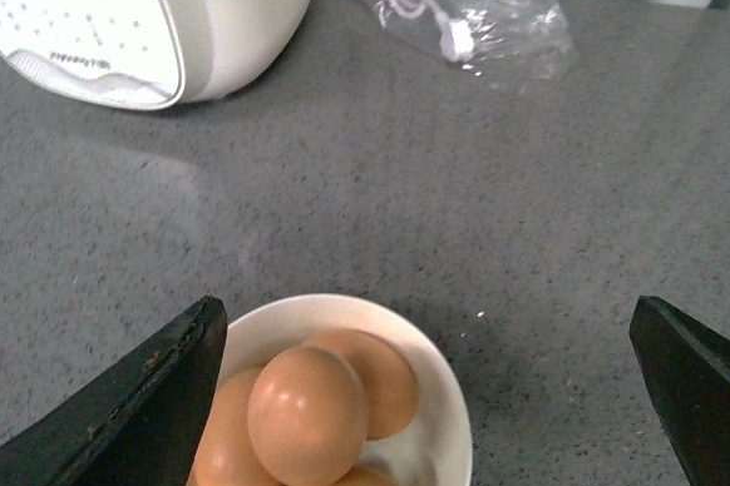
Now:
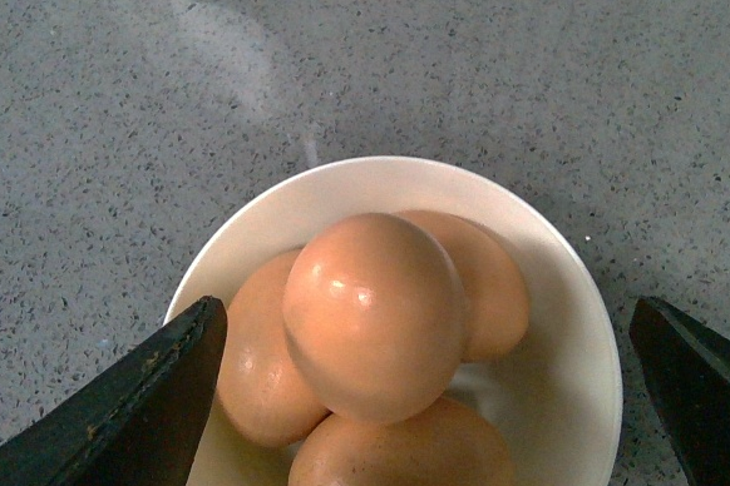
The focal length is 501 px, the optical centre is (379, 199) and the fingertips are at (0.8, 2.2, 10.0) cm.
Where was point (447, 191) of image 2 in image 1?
[358, 316]
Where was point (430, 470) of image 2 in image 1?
out of view
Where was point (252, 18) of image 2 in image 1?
[197, 173]
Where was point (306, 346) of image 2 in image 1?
[264, 441]
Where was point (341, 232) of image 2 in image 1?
[284, 365]
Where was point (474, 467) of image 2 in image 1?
out of view
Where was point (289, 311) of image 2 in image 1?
[250, 418]
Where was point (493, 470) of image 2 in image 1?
out of view
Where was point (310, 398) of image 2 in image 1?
[265, 479]
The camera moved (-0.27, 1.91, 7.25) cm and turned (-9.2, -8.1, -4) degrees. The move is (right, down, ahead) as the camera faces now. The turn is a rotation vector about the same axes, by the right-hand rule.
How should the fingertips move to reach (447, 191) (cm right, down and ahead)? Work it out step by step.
Same point in image 1: (358, 316)
Lens distortion: small
Without the rotation = (358, 316) rotated by (9.2, 8.1, 4) degrees = (424, 234)
Disparity in y = 234 - 191 = 43 px
Pixels from centre = 234 - 199 = 35 px
Depth = (focal length × move down - pixels from centre × move ahead) / disparity = (501 × 1.91 - 35 × 7.25) / 43 = (956.91 - 253.75) / 43 = 703.16 / 43 = 16.4 cm
Right of the camera = (x - centre x) × depth / focal length = (447 - 379) × 16.4 / 501 = 2.2 cm
Down from the camera = (y - centre y) × depth / focal length = (191 - 199) × 16.4 / 501 = -0.3 cm
From the fingertips = (right, down, depth) - fingertips = (2.2, -0.3, 16.4) - (0.8, 2.2, 10.0) = (1.4, -2.5, 6.4) cm
Between the fingers? no
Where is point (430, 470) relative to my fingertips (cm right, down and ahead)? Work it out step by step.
Same point in image 1: out of view, so can't triangulate
Depth by eye ≈ 11.6 cm
Right of the camera = (x - centre x) × depth / focal length = (430 - 379) × 11.6 / 501 = 1.2 cm
Down from the camera = (y - centre y) × depth / focal length = (470 - 199) × 11.6 / 501 = 6.3 cm
From the fingertips = (right, down, depth) - fingertips = (1.2, 6.3, 11.6) - (0.8, 2.2, 10.0) = (0.4, 4.1, 1.6) cm
Between the fingers? no
